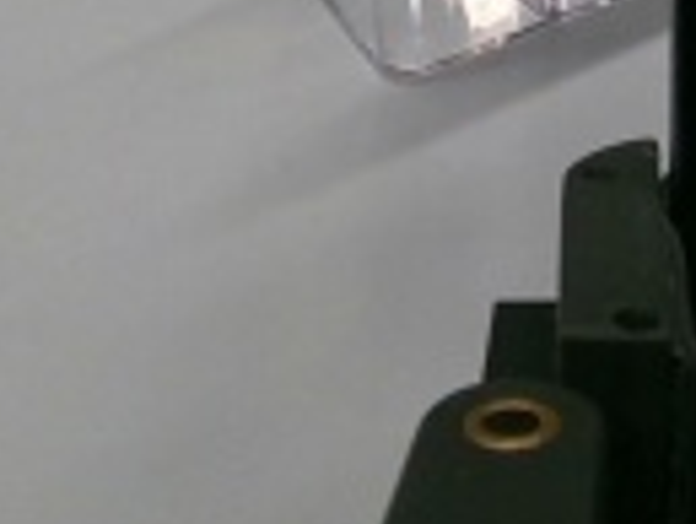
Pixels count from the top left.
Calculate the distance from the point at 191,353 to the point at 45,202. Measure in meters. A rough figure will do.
Roughly 0.05 m in a straight line.

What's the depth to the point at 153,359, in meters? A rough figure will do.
Looks like 0.23 m.

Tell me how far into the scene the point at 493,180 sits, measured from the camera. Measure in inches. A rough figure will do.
Roughly 10 in from the viewpoint.

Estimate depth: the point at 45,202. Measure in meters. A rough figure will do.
0.26 m, roughly.

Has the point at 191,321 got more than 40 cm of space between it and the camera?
no

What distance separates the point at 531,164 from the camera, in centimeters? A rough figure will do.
It's roughly 25 cm from the lens.

